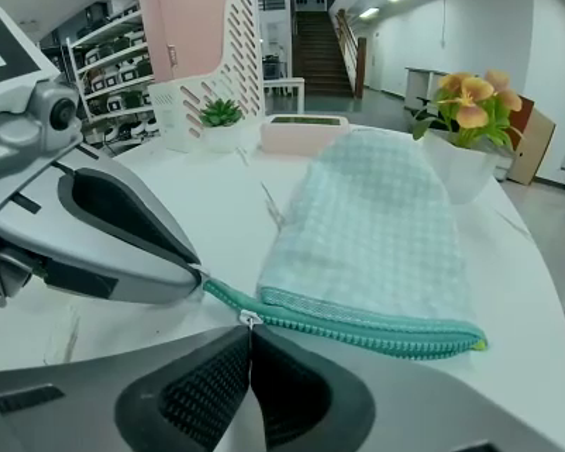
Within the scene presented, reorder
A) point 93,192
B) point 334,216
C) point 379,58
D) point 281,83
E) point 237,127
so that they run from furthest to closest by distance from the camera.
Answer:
point 379,58
point 281,83
point 237,127
point 334,216
point 93,192

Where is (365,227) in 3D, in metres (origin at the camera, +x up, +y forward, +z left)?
(-0.001, 0.149, -0.059)

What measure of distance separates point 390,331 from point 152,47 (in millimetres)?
454

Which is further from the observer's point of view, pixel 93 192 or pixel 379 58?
pixel 379 58

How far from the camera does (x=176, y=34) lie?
0.767 feet

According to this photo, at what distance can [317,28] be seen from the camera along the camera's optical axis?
11.625 feet

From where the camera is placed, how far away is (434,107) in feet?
0.639

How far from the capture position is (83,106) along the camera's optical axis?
7.070ft

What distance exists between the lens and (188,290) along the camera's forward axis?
104 millimetres

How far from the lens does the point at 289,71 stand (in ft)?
12.519

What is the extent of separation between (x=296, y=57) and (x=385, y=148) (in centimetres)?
501.8

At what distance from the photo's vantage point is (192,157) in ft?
1.071

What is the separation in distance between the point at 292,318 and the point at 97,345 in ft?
0.407

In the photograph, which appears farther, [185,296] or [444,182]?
[444,182]

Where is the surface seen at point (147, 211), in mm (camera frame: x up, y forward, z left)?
(8, 109, 78)

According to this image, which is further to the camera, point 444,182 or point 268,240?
point 444,182

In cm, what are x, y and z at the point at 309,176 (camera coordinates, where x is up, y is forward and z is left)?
(4.5, 19.3, -2.5)

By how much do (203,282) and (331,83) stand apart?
16.359 ft

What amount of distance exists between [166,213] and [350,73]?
513.5 centimetres

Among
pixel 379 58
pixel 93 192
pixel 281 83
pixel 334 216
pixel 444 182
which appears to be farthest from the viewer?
pixel 379 58

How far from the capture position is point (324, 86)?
396.5 cm

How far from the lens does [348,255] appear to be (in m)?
0.131

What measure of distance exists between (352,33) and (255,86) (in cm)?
535.1
